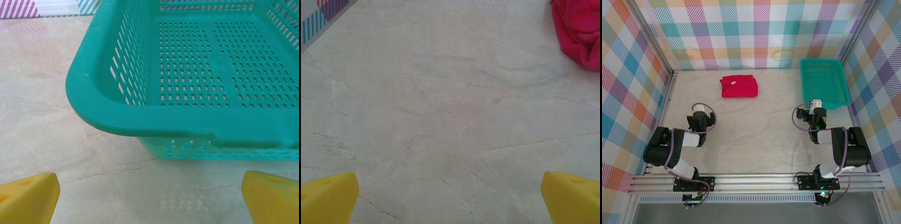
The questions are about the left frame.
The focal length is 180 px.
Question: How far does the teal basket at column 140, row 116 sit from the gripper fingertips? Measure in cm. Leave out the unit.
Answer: 4.0

